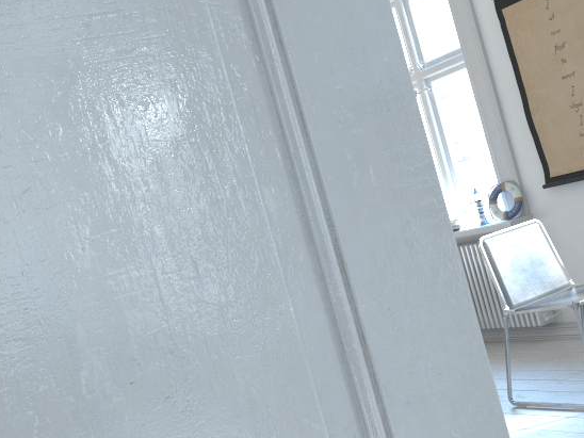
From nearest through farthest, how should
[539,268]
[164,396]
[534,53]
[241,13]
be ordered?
[164,396] < [241,13] < [539,268] < [534,53]

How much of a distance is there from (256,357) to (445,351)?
19 centimetres

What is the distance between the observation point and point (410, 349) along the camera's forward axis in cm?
81

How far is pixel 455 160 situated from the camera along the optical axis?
20.5 ft

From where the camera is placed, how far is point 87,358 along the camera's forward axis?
2.18ft

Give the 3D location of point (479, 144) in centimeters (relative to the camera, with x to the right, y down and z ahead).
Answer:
(118, -47, 604)

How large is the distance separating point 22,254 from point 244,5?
0.28 metres

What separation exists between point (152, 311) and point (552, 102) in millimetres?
4884

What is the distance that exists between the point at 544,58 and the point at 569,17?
28 centimetres

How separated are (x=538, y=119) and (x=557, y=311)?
1.15 meters

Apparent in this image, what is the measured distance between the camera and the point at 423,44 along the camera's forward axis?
6246 millimetres

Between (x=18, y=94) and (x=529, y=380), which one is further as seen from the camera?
(x=529, y=380)

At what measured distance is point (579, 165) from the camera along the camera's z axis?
17.2 feet

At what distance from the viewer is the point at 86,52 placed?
69cm

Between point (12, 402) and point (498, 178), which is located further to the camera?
point (498, 178)

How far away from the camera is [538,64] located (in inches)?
208

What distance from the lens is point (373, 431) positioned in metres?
0.78

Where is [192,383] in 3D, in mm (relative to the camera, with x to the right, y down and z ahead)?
(-75, 123, 701)

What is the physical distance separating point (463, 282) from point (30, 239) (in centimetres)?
39

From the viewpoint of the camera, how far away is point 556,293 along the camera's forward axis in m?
4.51

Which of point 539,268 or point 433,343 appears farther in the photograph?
point 539,268

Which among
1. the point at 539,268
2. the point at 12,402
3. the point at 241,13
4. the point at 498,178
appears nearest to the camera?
the point at 12,402

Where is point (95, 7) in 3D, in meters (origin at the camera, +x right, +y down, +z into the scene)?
(-0.15, -0.16, 0.70)
